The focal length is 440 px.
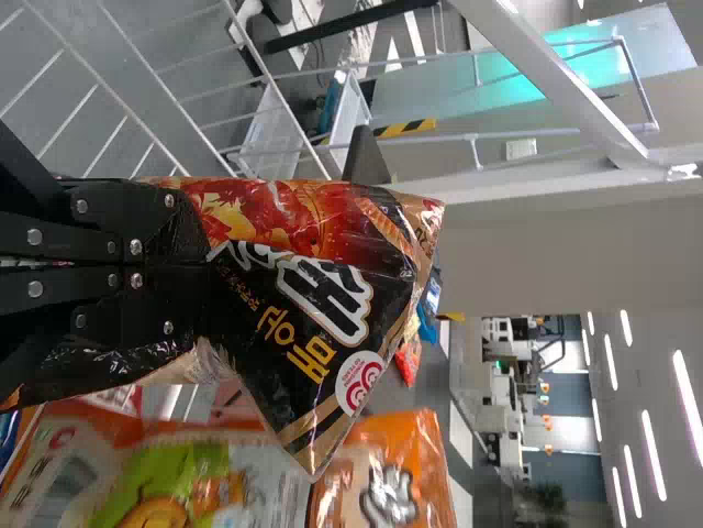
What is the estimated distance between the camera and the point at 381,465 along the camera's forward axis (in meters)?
0.195

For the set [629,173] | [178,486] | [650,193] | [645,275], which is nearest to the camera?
[178,486]

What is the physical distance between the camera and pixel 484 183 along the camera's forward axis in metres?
0.303

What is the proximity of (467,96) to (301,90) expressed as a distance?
989 millimetres

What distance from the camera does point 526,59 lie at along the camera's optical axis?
0.727 ft

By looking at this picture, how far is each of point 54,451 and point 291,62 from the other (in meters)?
2.578

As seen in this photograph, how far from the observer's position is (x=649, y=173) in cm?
26.8

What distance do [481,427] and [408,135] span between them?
6.323m

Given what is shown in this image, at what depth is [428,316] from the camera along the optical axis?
151.5 centimetres

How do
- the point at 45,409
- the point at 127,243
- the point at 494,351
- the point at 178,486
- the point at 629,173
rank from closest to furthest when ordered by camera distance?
the point at 127,243, the point at 178,486, the point at 45,409, the point at 629,173, the point at 494,351

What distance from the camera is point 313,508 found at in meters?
0.175

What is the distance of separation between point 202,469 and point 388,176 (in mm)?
1323

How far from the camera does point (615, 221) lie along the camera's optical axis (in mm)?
1520

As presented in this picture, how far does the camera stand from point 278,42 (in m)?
2.142

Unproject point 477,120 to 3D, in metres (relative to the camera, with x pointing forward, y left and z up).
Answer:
(1.977, -0.553, 0.647)

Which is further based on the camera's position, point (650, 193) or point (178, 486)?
point (650, 193)

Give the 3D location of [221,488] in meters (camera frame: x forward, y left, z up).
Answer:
(0.175, 0.055, -0.093)

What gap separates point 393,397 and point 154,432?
46.93 inches

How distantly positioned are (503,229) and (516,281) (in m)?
0.358

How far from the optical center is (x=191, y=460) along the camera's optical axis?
184 millimetres

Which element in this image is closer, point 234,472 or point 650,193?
point 234,472

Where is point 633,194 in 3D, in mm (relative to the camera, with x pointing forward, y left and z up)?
(1433, -924, 225)

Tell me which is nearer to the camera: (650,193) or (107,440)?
(107,440)
